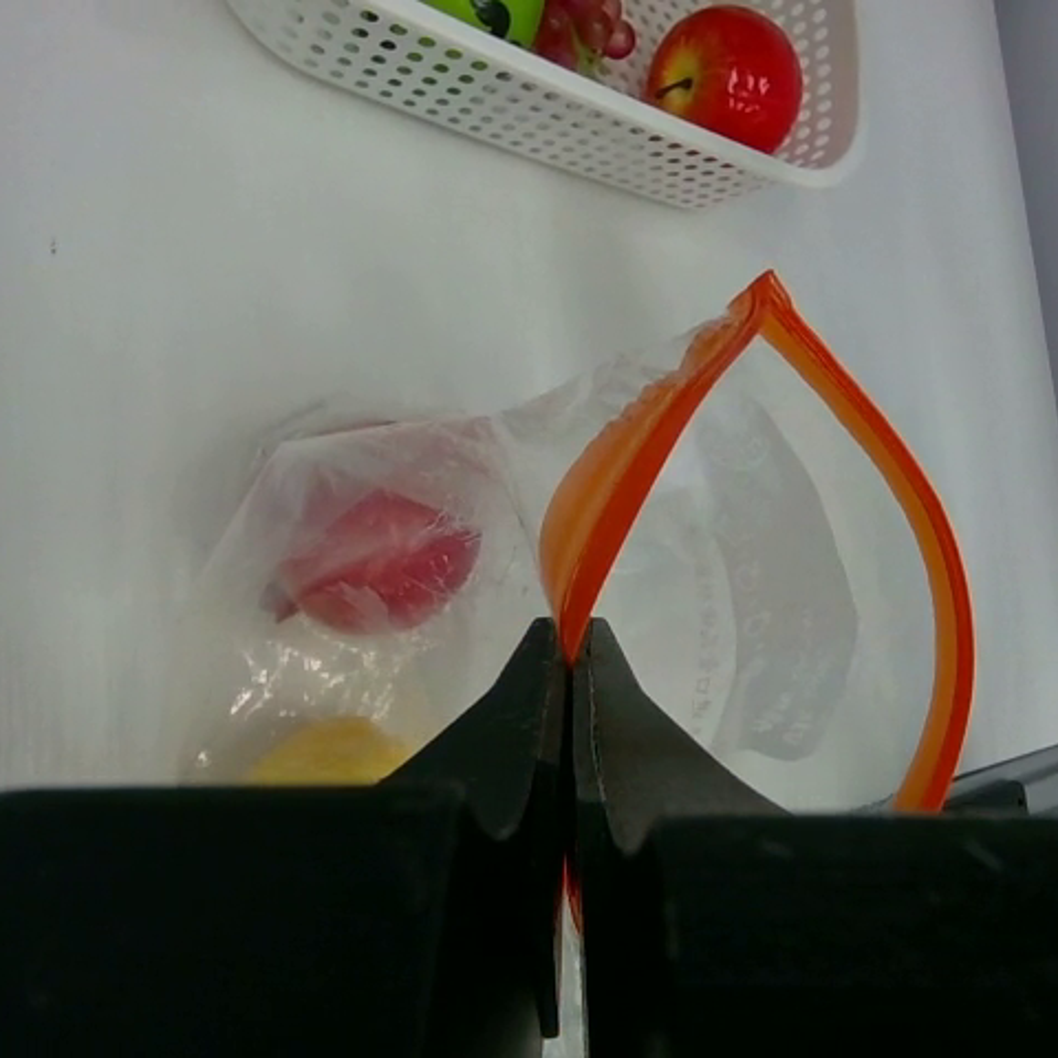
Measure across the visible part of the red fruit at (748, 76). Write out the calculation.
Actual size ≈ 7.7 cm
Endpoints: (665, 41), (801, 99)
Apparent size = √((801 − 665)² + (99 − 41)²) = 148 px
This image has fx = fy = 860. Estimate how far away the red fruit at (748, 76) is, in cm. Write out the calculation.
Distance = focal length × actual size / apparent size = 860 × 7.7 / 148 = 44.7 cm
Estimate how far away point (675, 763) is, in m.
0.085
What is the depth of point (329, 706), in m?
0.329
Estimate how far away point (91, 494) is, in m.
0.299
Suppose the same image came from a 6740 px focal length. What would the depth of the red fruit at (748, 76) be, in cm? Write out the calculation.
Distance = focal length × actual size / apparent size = 6740 × 7.7 / 148 = 350.7 cm
